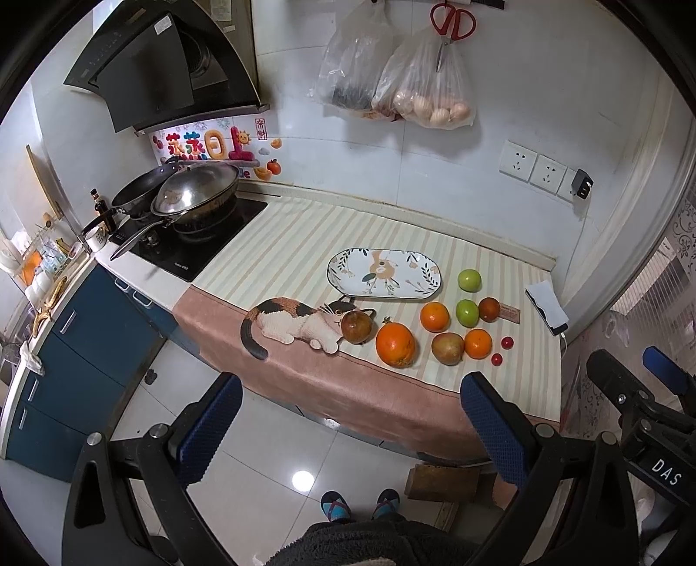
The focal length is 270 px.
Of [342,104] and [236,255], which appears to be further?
[236,255]

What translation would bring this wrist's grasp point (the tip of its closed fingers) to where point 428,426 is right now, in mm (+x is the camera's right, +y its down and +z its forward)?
(151, 217, 321)

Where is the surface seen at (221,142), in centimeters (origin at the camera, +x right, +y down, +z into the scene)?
(-48.9, -58.5, 81.2)

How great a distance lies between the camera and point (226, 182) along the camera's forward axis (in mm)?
700

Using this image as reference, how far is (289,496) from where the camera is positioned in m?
0.92

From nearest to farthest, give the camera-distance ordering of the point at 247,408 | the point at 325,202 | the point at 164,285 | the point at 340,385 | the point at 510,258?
1. the point at 340,385
2. the point at 164,285
3. the point at 510,258
4. the point at 325,202
5. the point at 247,408

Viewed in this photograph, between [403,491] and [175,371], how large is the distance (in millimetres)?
1369

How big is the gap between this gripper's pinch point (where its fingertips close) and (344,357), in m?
0.41

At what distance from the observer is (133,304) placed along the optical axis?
3.463ft

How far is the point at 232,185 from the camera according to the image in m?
0.70

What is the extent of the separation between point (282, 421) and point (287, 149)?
1.14 m

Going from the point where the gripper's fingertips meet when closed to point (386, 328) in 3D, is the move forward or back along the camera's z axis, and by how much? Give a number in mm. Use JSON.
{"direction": "forward", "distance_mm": 368}

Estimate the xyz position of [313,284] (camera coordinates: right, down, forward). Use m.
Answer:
(-0.087, -0.025, 0.648)

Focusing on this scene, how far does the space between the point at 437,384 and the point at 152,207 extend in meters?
0.93

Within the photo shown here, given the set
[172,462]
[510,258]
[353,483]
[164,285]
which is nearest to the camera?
[172,462]

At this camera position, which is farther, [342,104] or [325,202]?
[325,202]

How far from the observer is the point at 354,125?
0.63 m

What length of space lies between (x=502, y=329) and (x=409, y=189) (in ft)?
1.53

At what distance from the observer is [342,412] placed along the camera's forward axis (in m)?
0.56

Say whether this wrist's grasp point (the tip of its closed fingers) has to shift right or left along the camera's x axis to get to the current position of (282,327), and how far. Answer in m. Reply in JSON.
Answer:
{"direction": "left", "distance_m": 0.148}

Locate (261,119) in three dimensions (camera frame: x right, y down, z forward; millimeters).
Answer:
(-287, -572, 695)

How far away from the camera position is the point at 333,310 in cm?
59.9

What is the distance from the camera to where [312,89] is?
1.504 feet

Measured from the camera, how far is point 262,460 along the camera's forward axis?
1.01m

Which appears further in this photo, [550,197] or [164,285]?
[164,285]

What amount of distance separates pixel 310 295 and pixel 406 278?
0.780 feet

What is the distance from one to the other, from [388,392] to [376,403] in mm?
32
